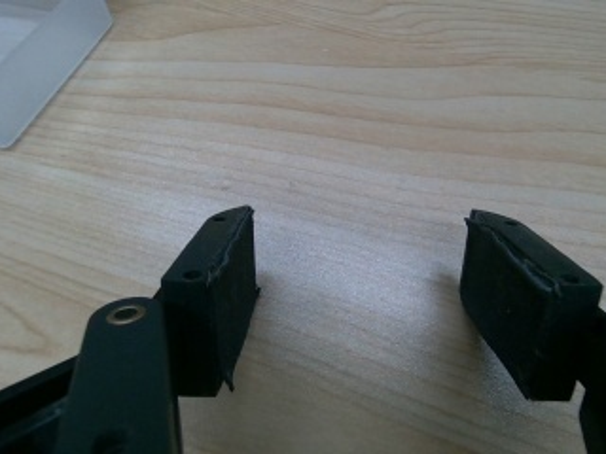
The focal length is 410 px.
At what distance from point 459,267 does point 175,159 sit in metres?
0.091

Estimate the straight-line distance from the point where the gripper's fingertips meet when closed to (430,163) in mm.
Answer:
39

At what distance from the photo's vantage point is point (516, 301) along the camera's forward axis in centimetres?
7.1

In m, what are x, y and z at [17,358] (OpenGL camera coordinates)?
(-0.068, -0.032, -0.102)

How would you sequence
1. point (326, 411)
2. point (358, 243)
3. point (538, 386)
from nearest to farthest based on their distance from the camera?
point (538, 386) → point (326, 411) → point (358, 243)

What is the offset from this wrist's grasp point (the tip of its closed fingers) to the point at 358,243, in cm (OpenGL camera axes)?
(0.1, 0.2, -0.2)

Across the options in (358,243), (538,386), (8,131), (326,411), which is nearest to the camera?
(538,386)

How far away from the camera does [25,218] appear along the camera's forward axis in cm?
12.2

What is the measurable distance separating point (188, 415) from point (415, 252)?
69 millimetres

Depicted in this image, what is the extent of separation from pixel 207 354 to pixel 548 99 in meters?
0.139

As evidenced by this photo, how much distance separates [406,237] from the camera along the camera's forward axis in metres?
0.114

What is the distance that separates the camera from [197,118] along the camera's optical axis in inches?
5.47

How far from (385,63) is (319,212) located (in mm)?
69

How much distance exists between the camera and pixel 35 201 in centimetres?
12.5

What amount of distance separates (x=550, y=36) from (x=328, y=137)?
101mm

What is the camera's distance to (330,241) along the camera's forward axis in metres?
0.114

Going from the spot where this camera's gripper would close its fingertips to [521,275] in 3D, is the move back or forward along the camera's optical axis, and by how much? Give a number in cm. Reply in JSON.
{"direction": "back", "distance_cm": 4.3}

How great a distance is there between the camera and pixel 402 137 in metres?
0.132

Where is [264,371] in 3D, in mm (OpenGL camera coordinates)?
(-9, -34, -98)

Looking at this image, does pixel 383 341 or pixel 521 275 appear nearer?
pixel 521 275

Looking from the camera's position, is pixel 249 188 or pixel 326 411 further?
pixel 249 188

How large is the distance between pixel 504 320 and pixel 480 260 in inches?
0.54

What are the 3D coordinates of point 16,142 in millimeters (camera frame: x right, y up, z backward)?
(-92, 27, -137)

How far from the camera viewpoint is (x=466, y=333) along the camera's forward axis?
0.329 feet

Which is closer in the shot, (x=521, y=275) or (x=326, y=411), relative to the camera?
(x=521, y=275)

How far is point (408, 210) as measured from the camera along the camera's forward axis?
4.65 inches

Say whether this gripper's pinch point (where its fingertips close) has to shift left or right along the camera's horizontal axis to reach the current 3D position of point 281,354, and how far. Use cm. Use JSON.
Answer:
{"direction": "left", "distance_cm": 2.0}
